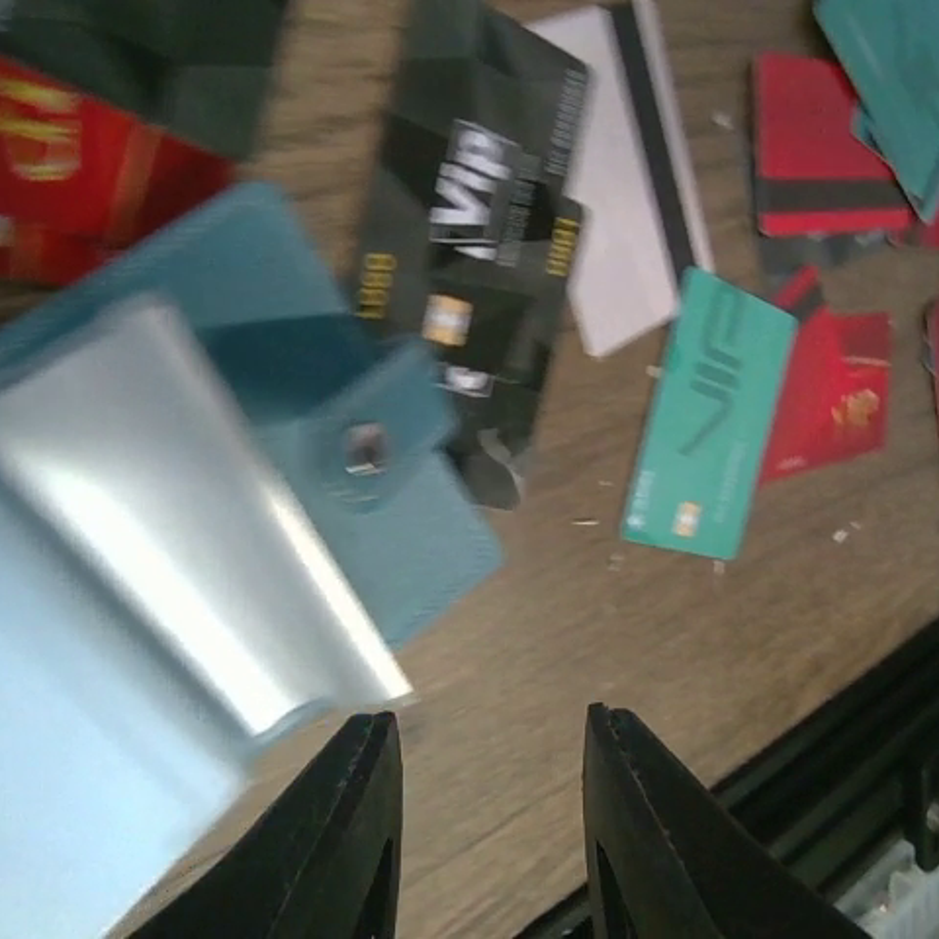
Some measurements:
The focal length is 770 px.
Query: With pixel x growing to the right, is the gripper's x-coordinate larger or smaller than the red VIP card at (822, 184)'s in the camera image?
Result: smaller
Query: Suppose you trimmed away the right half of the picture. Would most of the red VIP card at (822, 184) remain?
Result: no
